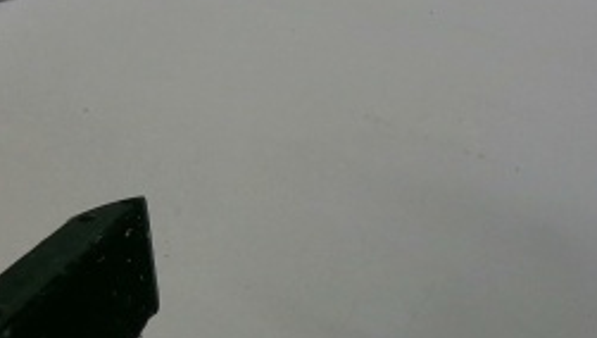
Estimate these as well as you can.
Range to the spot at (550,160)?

189 millimeters

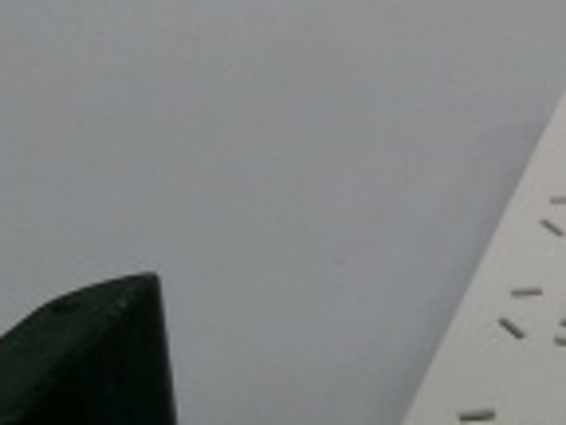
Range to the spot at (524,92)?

343 millimeters

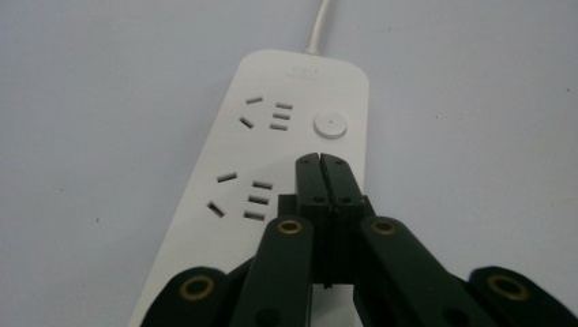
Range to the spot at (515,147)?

169 millimeters

